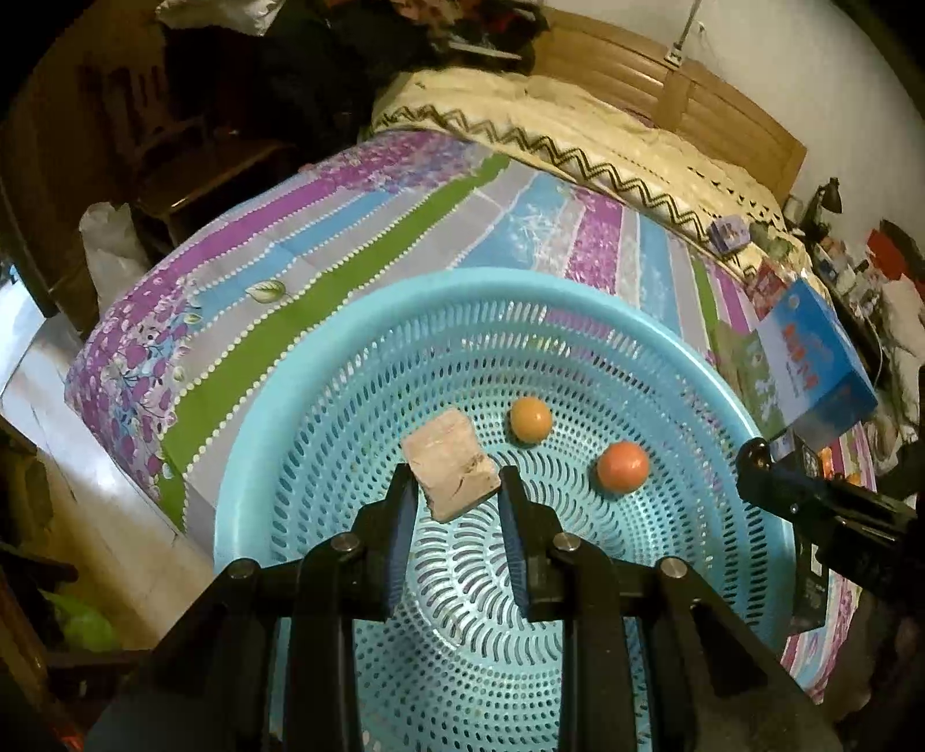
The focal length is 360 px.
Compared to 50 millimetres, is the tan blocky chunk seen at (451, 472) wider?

no

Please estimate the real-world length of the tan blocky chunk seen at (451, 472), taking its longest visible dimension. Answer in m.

0.033 metres

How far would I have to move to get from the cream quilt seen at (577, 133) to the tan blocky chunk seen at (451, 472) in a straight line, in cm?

89.5 centimetres

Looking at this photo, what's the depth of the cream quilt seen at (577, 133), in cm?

66.9 centimetres

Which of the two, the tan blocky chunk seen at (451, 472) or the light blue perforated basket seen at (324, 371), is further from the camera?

the light blue perforated basket

